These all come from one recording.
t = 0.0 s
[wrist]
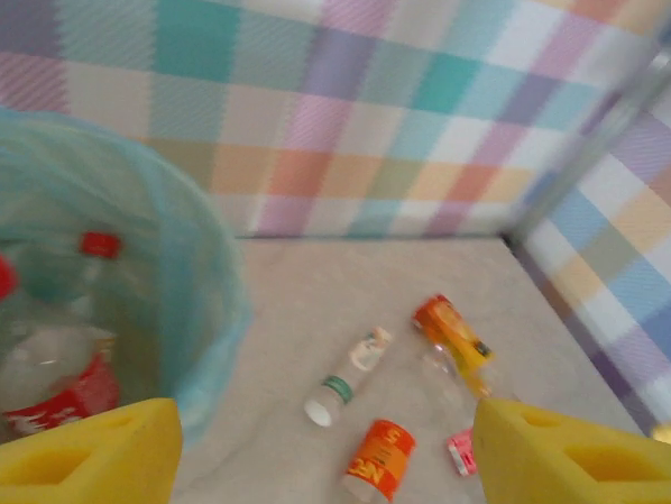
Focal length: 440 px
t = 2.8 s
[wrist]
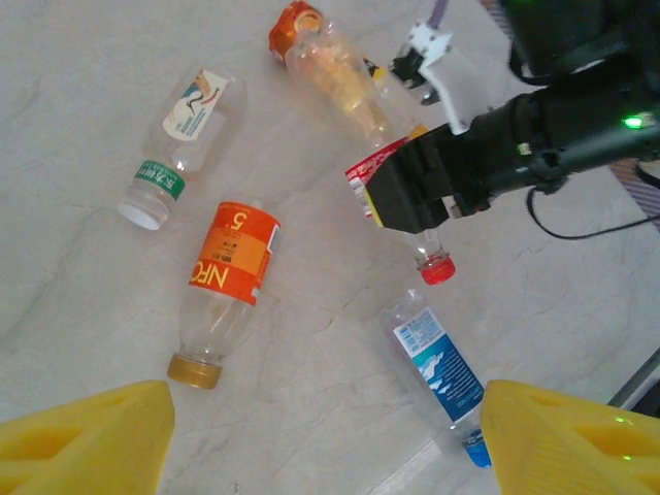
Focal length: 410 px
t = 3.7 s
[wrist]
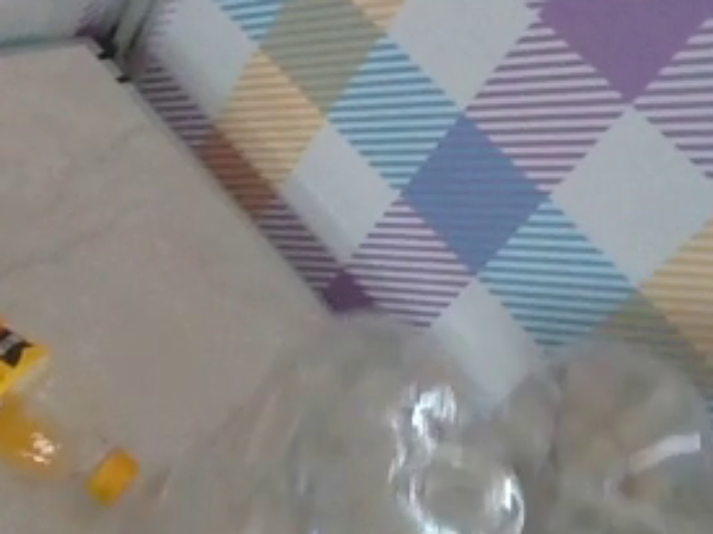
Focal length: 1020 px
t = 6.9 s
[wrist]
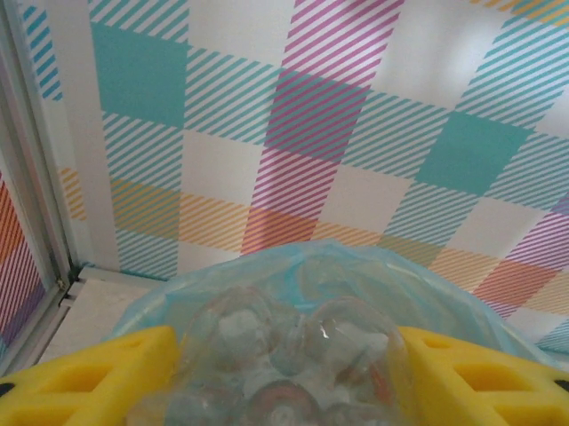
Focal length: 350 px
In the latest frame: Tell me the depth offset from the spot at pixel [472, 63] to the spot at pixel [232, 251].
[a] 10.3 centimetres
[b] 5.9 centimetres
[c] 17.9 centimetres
c
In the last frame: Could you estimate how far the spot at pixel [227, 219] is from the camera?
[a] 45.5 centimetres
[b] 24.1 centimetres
a
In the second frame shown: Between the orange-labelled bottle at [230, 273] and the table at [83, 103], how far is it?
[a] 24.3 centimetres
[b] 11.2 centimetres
a
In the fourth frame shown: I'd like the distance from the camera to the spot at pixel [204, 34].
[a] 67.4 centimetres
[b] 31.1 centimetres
b
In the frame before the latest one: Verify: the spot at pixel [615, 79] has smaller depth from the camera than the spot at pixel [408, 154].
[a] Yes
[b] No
a
